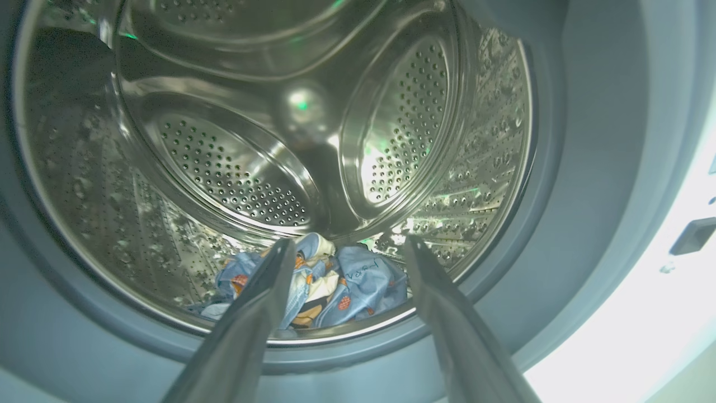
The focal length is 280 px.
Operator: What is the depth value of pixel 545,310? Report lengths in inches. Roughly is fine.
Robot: Roughly 6 inches.
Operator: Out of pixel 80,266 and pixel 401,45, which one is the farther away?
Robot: Pixel 401,45.
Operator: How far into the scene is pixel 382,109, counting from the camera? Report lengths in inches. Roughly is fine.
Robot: Roughly 15 inches.
